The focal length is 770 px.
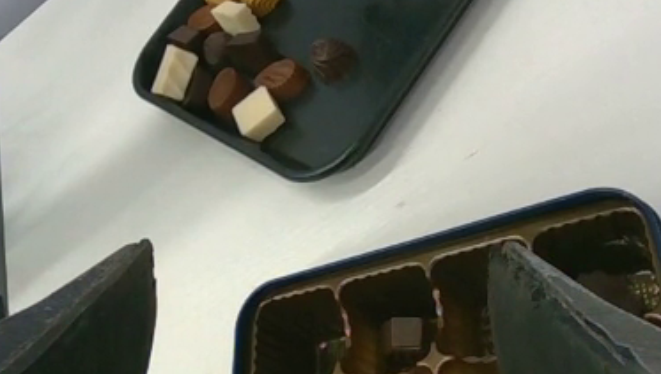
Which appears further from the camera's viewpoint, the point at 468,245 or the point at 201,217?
the point at 201,217

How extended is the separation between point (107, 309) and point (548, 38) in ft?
1.117

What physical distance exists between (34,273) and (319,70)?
0.256 metres

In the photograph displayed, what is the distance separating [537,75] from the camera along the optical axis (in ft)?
1.300

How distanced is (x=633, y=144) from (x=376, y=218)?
13.3 cm

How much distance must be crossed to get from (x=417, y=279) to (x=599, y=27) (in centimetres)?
17.1

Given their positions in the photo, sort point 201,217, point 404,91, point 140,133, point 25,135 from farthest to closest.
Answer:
point 25,135
point 140,133
point 201,217
point 404,91

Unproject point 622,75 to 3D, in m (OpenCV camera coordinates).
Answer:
(0.141, -0.054, 0.369)

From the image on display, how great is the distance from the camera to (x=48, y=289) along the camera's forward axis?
1.727 ft

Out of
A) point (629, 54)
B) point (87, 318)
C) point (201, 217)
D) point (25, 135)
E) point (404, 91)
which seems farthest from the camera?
point (25, 135)

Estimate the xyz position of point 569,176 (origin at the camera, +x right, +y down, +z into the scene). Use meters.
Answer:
(0.112, -0.005, 0.358)

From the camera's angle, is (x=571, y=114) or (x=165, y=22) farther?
(x=165, y=22)

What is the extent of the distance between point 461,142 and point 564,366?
30.7cm

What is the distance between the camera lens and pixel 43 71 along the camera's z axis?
27.02 inches

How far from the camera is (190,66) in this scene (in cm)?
52.5

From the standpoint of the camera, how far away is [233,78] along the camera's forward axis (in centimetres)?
50.6

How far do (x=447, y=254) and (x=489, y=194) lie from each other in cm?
7.6

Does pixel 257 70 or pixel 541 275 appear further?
pixel 257 70

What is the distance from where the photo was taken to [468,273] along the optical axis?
31.9 centimetres

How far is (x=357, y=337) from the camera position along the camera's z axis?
33.2cm

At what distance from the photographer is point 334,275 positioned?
1.099 feet

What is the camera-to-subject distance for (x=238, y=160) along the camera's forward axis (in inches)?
19.17

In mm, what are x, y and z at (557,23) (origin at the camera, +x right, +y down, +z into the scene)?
(121, -87, 406)
